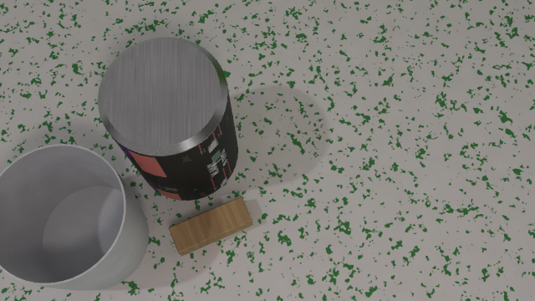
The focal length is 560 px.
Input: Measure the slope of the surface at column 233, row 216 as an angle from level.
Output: approx. 0°
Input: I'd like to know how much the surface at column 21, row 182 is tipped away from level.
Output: approx. 88°
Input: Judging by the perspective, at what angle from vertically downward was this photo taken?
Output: approx. 19°
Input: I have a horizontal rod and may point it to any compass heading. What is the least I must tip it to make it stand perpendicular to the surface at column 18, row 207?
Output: approx. 3°
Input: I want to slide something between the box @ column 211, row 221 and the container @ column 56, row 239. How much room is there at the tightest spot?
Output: approx. 0.6 inches
